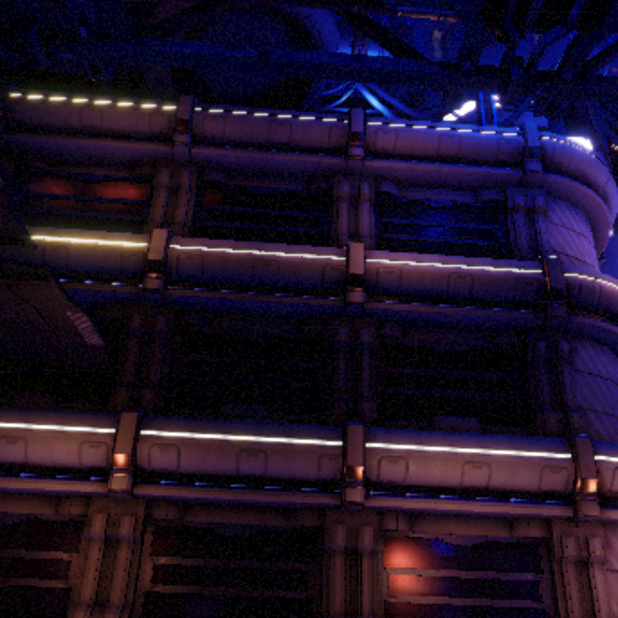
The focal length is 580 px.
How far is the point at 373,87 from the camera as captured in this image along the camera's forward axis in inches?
1213

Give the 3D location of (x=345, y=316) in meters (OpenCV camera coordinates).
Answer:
(0.90, 0.22, 14.44)

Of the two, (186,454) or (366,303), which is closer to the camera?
(186,454)

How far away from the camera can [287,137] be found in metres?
16.4

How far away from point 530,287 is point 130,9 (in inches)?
633

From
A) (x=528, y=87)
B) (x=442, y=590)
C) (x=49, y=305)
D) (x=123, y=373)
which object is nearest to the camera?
(x=528, y=87)

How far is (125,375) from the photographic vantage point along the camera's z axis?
13513 millimetres

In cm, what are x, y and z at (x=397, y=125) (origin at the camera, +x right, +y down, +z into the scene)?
(251, -518, 1672)

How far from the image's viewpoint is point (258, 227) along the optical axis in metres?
16.2

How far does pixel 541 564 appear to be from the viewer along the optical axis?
1239 cm

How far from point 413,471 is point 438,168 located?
8692 mm

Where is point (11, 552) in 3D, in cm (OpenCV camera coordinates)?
(-625, 514, 1188)

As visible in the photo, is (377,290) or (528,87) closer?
(528,87)

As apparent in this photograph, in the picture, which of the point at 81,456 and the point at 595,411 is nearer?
the point at 81,456

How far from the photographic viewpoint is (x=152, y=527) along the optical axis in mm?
12241

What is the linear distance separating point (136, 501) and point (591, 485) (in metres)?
9.74

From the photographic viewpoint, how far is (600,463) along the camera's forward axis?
1233cm

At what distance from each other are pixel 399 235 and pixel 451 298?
9.14 feet

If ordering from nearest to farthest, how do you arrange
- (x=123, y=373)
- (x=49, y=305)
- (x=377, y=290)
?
(x=49, y=305) → (x=123, y=373) → (x=377, y=290)

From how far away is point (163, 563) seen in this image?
39.2 feet

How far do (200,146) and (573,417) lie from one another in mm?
11954

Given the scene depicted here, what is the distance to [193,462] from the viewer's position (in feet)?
39.2

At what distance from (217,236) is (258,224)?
122 centimetres
